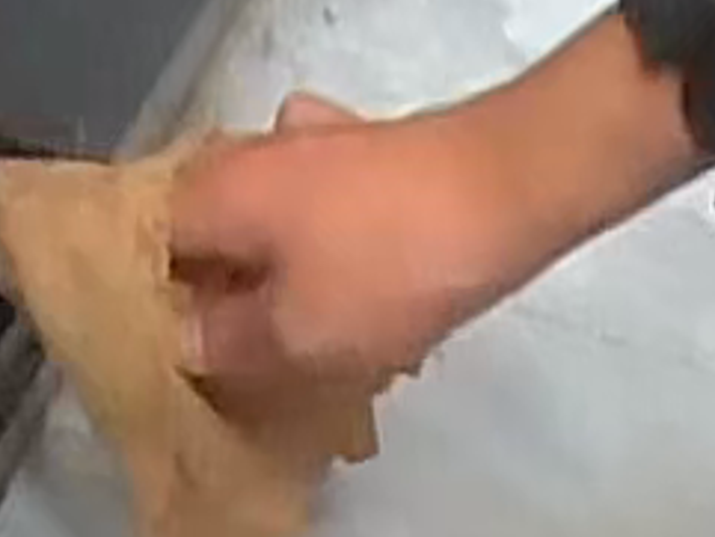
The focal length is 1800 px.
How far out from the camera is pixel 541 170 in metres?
0.430

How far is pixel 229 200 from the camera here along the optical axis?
0.464 m

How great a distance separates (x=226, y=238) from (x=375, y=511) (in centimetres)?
19.4

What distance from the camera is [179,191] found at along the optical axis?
18.67 inches

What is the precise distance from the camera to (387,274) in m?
0.436

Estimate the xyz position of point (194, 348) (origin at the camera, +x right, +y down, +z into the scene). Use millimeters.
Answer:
(-44, 22, 488)

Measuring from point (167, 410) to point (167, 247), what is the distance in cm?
5.1

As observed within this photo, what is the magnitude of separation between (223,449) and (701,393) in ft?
0.707

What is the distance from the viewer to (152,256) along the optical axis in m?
0.475

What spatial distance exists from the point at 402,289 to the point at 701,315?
262 millimetres

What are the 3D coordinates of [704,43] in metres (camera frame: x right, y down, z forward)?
(0.083, -0.054, 0.429)

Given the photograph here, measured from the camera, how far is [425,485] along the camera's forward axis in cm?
63.5

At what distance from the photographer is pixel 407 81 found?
763 millimetres

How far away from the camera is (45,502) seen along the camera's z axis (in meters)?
0.649

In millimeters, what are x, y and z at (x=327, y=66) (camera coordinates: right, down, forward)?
(-13, -85, 764)

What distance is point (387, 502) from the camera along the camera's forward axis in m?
0.629
